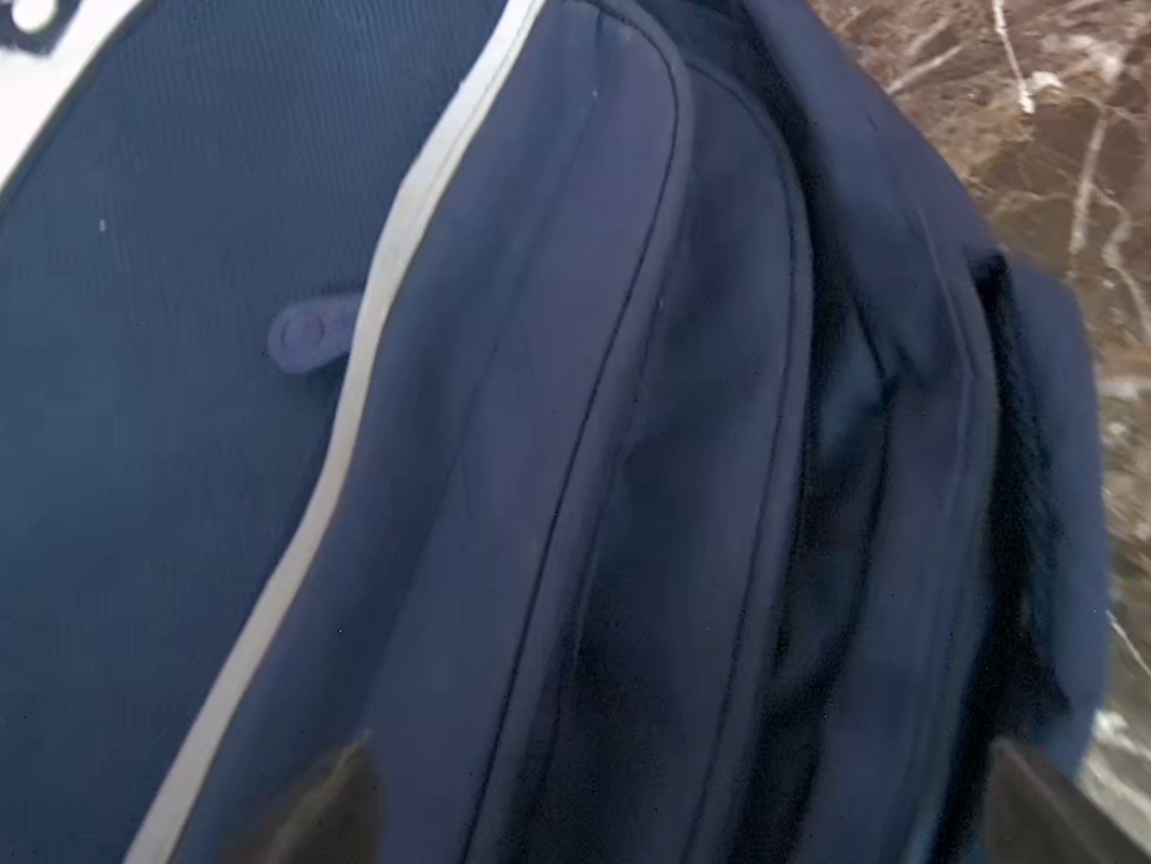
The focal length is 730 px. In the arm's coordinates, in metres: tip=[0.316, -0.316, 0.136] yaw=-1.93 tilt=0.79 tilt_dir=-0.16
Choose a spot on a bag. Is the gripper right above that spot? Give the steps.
Bag: pixel (346, 314)
Where the gripper would land: (700, 753)
Error right in the picture ≈ -0.068 m
Error up in the picture ≈ 0.074 m
Picture right, in the arm's axes = (cos(yaw), sin(yaw)) = (cos(-1.93), sin(-1.93)) = (-0.352, -0.936)
Picture up, in the arm's axes = (-sin(yaw), cos(yaw)) = (0.936, -0.352)
Move = error right × picture right + error up × picture up = -0.068 × (-0.352, -0.936) + 0.074 × (0.936, -0.352) = (0.093, 0.038) m
Target = tip + move = (0.316, -0.316) + (0.093, 0.038) = (0.409, -0.278) m
Length of the move = √(0.093² + 0.038²) = 0.100 m
Lined up (within 0.02 m)? 0.100 ≥ 0.02, so no
